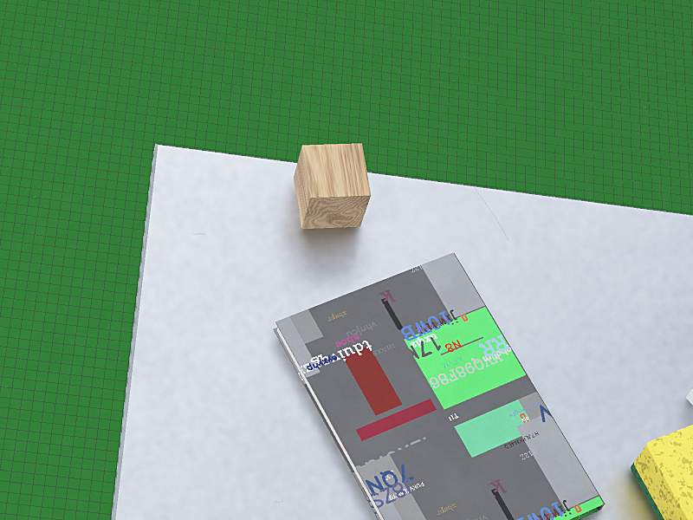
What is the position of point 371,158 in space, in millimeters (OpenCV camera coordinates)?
(30, -125, 2472)

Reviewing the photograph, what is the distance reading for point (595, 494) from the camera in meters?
1.241

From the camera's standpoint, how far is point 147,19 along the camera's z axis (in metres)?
2.519

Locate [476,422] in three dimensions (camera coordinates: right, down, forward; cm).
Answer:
(8.1, 10.1, 125.1)

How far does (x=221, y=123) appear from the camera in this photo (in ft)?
8.072

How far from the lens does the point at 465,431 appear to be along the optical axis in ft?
4.091

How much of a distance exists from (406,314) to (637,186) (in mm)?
1286

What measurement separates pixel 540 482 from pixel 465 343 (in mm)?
102

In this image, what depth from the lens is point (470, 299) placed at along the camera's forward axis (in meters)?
1.295

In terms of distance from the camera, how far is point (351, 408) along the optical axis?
1.241 m

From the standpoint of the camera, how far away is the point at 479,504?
122.4cm

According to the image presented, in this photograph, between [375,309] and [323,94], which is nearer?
[375,309]

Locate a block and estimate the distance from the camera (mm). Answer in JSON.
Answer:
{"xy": [332, 185], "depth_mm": 1285}

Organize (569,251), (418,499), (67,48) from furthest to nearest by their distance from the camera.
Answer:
(67,48) → (569,251) → (418,499)

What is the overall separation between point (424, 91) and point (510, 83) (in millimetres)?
115

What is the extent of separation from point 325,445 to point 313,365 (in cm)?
5.1

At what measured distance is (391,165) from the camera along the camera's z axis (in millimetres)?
2472

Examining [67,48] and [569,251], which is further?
[67,48]
